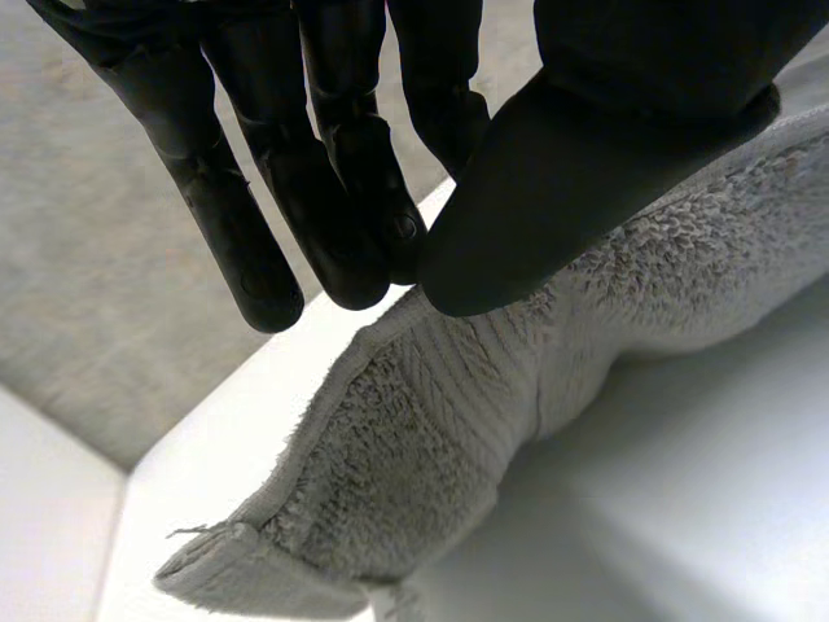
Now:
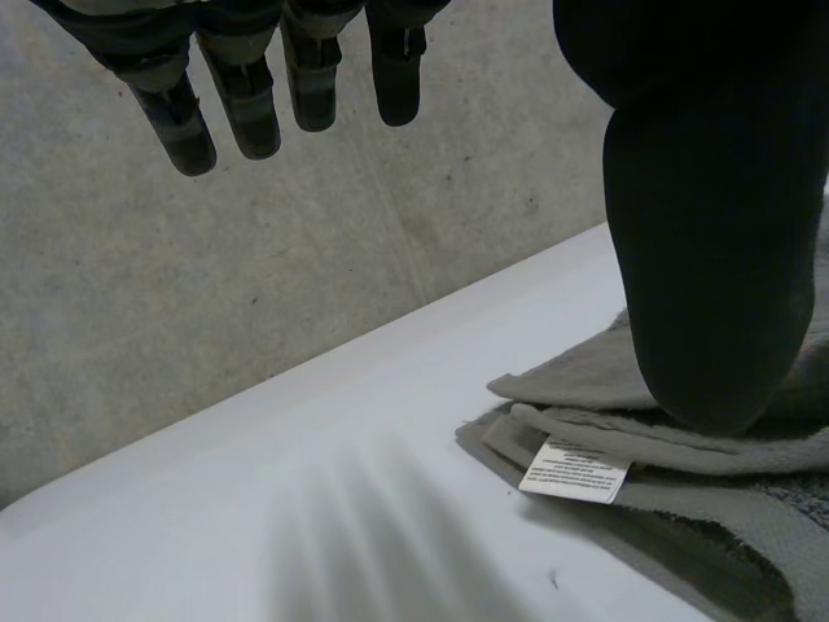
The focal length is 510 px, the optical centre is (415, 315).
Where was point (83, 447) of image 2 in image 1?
[173, 408]
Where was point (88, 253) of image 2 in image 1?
[115, 250]
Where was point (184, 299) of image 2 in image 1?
[208, 265]
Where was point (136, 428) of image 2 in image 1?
[208, 381]
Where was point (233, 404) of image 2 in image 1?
[281, 339]
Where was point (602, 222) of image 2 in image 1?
hidden
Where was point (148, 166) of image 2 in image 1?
[135, 157]
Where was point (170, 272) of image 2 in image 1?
[188, 245]
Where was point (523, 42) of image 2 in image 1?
out of view
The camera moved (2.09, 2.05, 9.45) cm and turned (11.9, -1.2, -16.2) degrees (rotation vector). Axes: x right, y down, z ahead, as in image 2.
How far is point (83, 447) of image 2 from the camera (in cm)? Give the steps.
In image 1: (173, 408)
Lens distortion: small
Without the rotation = (173, 408) rotated by (-11.9, 1.2, 16.2) degrees = (143, 446)
Disparity in x = 143 − 83 = 60 px
Pixels from centre = 143 − 415 = -272 px
Depth = (focal length × move right − pixels from centre × move ahead) / disparity = (510 × 2.09 − (-272) × 9.45) / 60 = (1065.9 − (-2570.4)) / 60 = 3636.3 / 60 = 60.6 cm
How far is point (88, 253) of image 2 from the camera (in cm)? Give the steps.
In image 1: (115, 250)
Lens distortion: small
Without the rotation = (115, 250) rotated by (-11.9, 1.2, 16.2) degrees = (150, 278)
Disparity in x = 150 − 88 = 62 px
Pixels from centre = 150 − 415 = -265 px
Depth = (focal length × move right − pixels from centre × move ahead) / disparity = (510 × 2.09 − (-265) × 9.45) / 62 = (1065.9 − (-2504.25)) / 62 = 3570.15 / 62 = 57.6 cm
